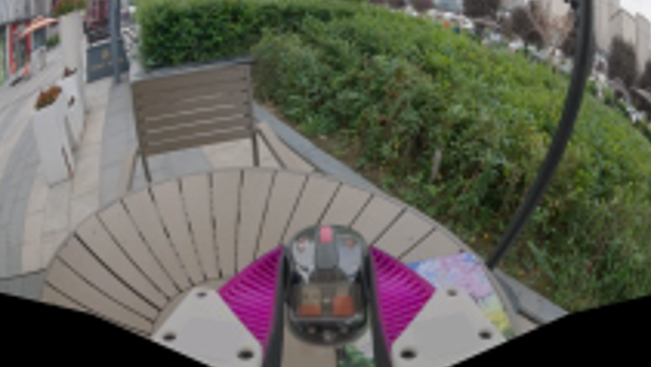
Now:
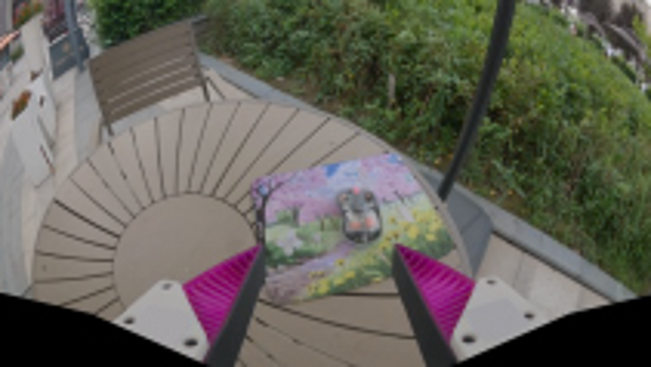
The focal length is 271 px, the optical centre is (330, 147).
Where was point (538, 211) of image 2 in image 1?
[561, 288]
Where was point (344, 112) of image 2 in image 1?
[385, 183]
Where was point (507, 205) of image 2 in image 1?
[534, 284]
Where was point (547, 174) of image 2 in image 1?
[575, 254]
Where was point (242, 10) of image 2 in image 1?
[292, 60]
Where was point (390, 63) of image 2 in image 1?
[439, 137]
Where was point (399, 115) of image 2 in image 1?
[442, 192]
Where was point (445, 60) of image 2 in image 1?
[495, 140]
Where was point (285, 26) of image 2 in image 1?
[333, 83]
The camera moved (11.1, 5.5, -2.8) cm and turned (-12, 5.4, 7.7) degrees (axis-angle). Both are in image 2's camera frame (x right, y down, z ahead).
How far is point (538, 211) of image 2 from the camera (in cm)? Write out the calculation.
In image 1: (561, 288)
Lens distortion: too large to triangulate
Depth ≈ 127.6 cm
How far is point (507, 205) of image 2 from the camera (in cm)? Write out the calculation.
In image 1: (534, 284)
Lens distortion: too large to triangulate
Depth ≈ 134.0 cm
